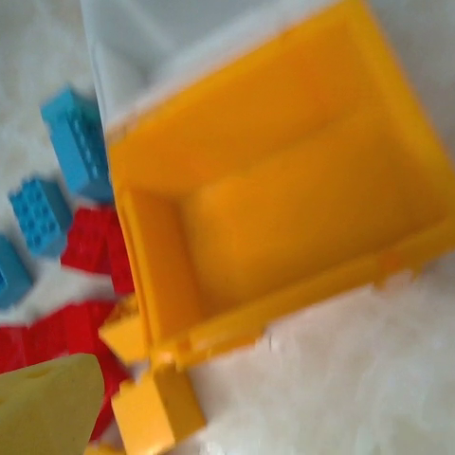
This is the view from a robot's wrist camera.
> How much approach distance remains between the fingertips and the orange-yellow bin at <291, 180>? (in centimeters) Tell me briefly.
Close to 15.7 cm.
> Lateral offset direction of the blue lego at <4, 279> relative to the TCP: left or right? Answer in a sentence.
I'm going with left.
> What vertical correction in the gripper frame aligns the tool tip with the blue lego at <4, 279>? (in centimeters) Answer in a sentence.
Shift 8.0 cm down.
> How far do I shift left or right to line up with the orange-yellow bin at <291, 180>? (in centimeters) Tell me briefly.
Something like 0.6 cm right.
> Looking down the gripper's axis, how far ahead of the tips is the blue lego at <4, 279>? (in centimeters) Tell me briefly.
Approximately 16.6 cm.
